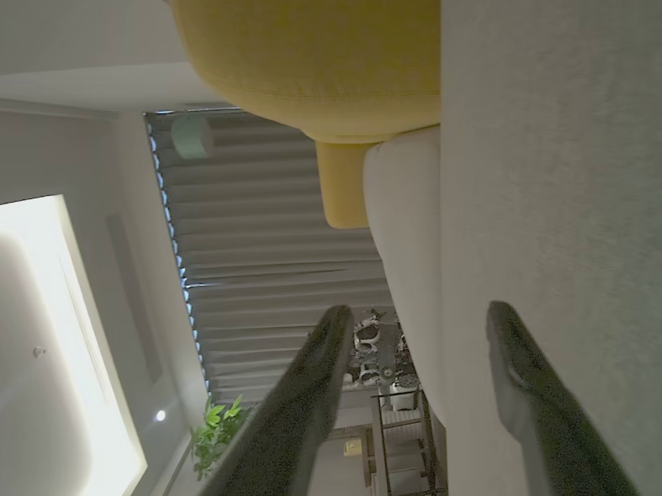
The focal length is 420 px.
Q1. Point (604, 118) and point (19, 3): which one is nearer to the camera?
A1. point (604, 118)

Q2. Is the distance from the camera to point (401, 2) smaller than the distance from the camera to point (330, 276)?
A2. yes

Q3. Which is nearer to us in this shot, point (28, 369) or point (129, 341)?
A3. point (28, 369)

